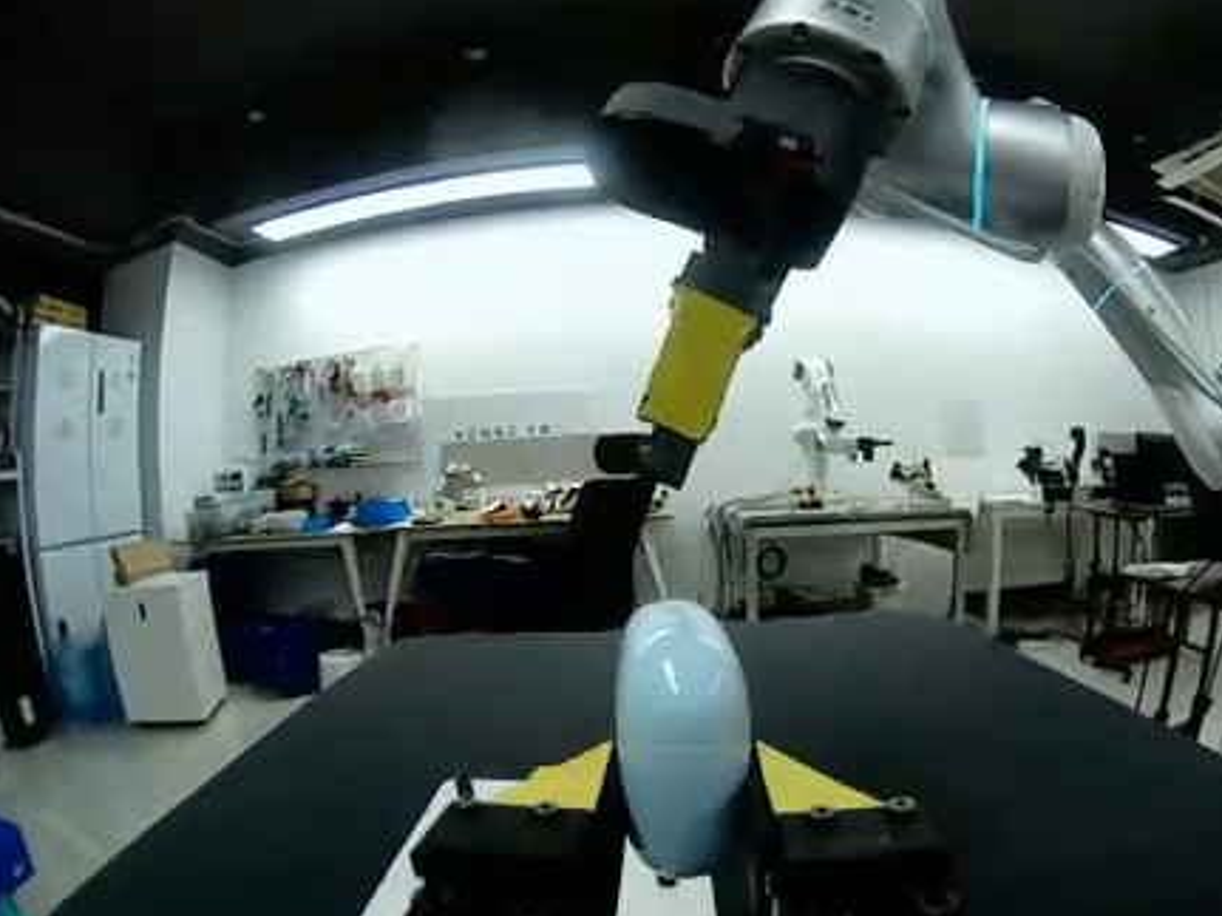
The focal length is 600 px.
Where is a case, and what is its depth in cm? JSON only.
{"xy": [684, 733], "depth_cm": 9.0}
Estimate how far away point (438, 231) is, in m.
2.95
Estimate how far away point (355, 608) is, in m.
2.60
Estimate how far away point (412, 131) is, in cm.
248.6
